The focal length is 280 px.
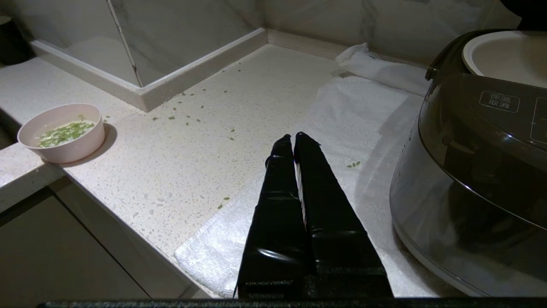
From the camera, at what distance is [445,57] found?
0.336 metres

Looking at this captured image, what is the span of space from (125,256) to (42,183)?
1.066 feet

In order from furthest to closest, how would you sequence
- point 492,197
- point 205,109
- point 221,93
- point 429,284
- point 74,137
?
point 221,93, point 205,109, point 74,137, point 429,284, point 492,197

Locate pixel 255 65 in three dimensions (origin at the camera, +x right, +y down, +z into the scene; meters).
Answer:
(-0.038, -0.227, 0.689)

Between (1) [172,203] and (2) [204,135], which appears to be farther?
(2) [204,135]

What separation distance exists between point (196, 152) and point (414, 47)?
1.673 ft

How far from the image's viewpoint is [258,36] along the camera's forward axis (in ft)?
2.460

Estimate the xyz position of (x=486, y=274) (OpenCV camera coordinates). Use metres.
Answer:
(0.170, 0.093, 0.211)

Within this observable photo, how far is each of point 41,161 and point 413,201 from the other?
1.821 feet

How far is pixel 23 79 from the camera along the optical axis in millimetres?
672

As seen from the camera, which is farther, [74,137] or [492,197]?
[74,137]

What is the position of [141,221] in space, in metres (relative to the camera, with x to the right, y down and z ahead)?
(-0.175, 0.088, 0.370)

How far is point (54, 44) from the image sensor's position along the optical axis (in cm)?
67.6

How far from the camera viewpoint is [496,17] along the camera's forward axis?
482 mm

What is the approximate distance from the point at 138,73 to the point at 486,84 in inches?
21.07

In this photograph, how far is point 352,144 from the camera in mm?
455

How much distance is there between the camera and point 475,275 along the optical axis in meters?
0.219

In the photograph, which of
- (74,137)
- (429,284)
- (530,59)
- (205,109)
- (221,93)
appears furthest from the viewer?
(221,93)

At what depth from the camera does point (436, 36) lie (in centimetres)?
55.2

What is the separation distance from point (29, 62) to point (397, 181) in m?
0.945

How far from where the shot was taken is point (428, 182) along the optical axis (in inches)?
8.54

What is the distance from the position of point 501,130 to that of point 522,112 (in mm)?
23

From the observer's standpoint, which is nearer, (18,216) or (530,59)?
(530,59)
